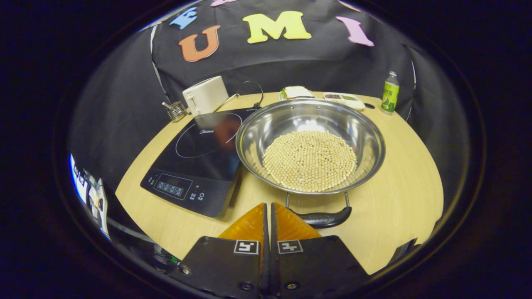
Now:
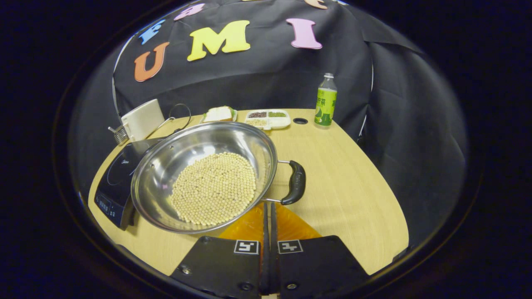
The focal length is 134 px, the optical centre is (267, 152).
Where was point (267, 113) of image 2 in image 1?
[340, 96]
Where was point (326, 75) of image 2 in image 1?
[391, 73]
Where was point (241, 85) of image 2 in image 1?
[308, 69]
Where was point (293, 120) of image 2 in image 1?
[364, 104]
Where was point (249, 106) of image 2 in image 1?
[317, 89]
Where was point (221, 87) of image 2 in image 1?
[288, 69]
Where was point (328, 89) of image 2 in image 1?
[394, 84]
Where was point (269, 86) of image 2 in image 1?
[332, 72]
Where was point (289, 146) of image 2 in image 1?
hidden
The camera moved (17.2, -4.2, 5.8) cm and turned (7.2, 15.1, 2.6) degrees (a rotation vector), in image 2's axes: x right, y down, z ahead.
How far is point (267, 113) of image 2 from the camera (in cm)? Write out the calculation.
In image 1: (340, 96)
Lens distortion: too large to triangulate
Depth ≈ 51.6 cm
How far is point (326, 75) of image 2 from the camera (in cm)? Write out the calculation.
In image 1: (391, 73)
Lens distortion: too large to triangulate
Depth ≈ 31.6 cm
